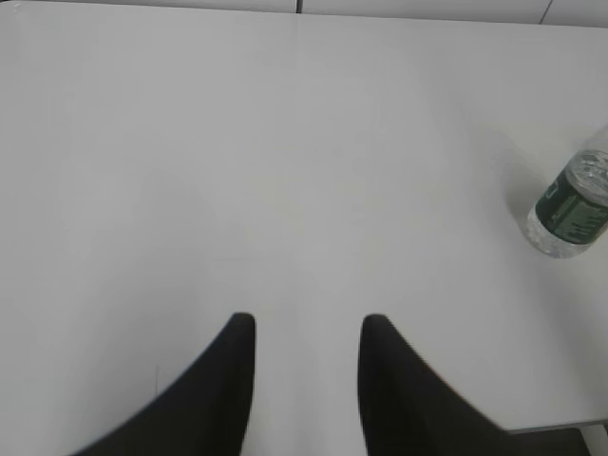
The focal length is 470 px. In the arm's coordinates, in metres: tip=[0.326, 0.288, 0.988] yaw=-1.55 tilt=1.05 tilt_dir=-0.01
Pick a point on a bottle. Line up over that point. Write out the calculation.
Bottle: at (572, 204)
Where the gripper would land: below the picture
Gap right in the picture ≈ 0.231 m
Gap up in the picture ≈ 0.203 m
Picture right, in the arm's axes = (cos(yaw), sin(yaw)) = (cos(-1.55), sin(-1.55)) = (0.021, -1.000)
Picture up, in the arm's axes = (-sin(yaw), cos(yaw)) = (1.000, 0.021)
Move = gap right · picture right + gap up · picture up = 0.231 · (0.021, -1.000) + 0.203 · (1.000, 0.021) = (0.208, -0.227) m
Target = tip + move = (0.326, 0.288) + (0.208, -0.227) = (0.534, 0.061) m
Length of the move = √(0.208² + (-0.227)²) = 0.308 m
Lined up already (within 0.02 m)? 0.308 ≥ 0.02, so no
